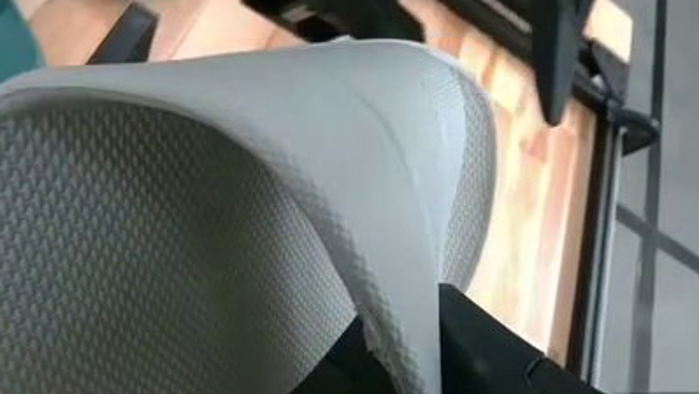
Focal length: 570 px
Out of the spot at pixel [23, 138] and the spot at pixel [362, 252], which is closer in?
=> The spot at pixel [362, 252]
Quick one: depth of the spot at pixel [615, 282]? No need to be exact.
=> 72 inches
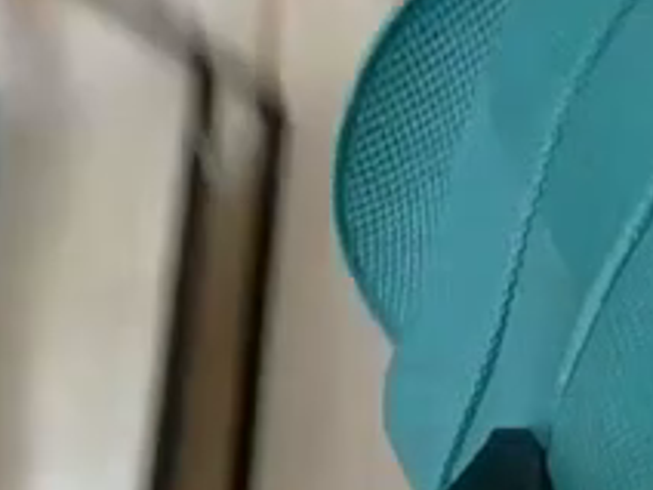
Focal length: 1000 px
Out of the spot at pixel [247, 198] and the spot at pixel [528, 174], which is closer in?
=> The spot at pixel [528, 174]
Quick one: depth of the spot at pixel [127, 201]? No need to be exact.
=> 13 inches
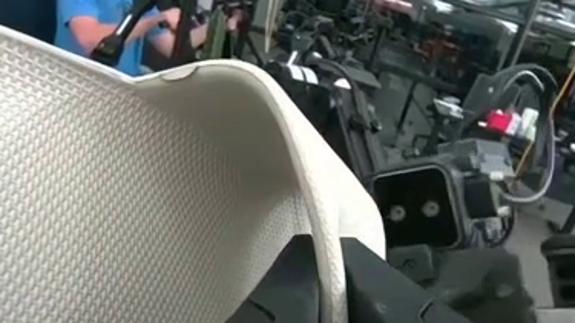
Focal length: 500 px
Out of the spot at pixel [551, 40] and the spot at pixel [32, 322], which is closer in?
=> The spot at pixel [32, 322]
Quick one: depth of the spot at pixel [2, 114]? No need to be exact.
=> 5 inches
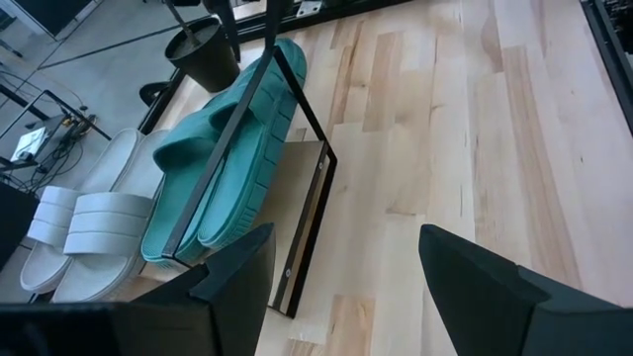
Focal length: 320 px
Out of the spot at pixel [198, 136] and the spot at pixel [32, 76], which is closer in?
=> The spot at pixel [198, 136]
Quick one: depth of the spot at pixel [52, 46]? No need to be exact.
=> 174 inches
